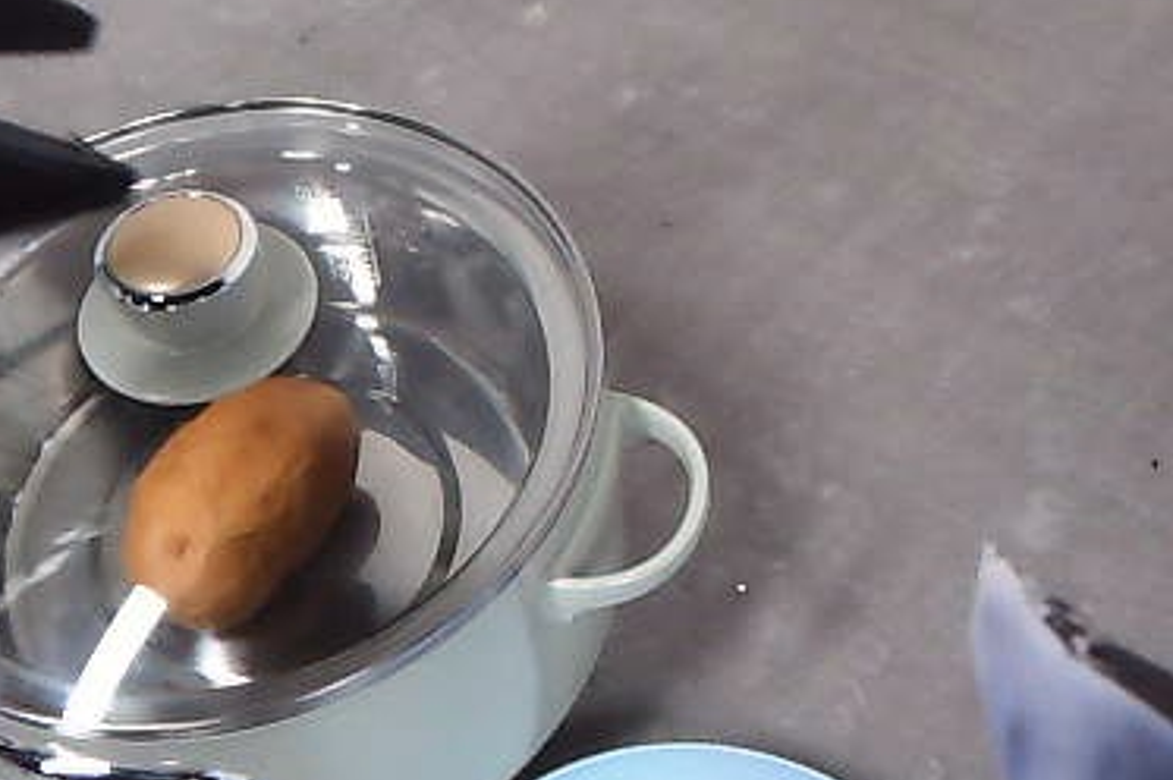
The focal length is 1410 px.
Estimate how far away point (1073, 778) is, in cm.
10.6
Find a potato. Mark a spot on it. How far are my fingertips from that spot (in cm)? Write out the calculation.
Where the fingertips would meet: at (495, 621), depth ≈ 13.4 cm
Potato: at (243, 492), depth ≈ 45.3 cm
Forward = object depth - fingertip depth = 45.3 - 13.4 = 31.9 cm
Right of the fingertips ≈ -8.1 cm
Down from the fingertips ≈ 2.0 cm
Distance = sqrt(forward^2 + right^2 + down^2) = sqrt(31.9^2 + (-8.1)^2 + 2.0^2) = 33.0 cm
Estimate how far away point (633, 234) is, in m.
0.643
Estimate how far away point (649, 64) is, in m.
0.712
